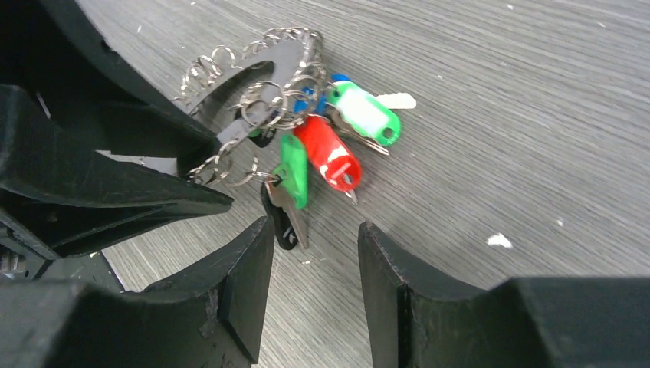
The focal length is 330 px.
Given the green tag near x=373, y=120 and the red-headed key near x=330, y=156, the object more distant from the gripper's fingertips is the green tag.
Horizontal side of the black tag near x=285, y=234 where the fingertips appear: right
In this shot, the vertical image direction of the plain silver key near x=283, y=201 with respect to the green tag near x=373, y=120 is down.
From the plain silver key near x=283, y=201, the spot where the black tag near x=285, y=234 is lies, in the camera's frame, 0cm right, 2cm down and 1cm forward.
